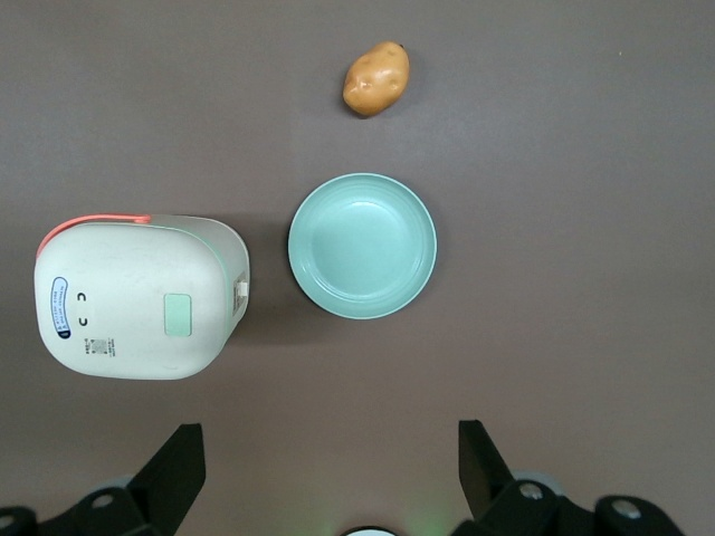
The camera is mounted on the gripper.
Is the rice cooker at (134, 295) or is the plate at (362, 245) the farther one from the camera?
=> plate
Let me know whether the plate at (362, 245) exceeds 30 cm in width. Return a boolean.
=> false
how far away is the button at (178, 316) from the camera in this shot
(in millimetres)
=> 426
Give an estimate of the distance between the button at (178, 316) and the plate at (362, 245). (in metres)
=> 0.263
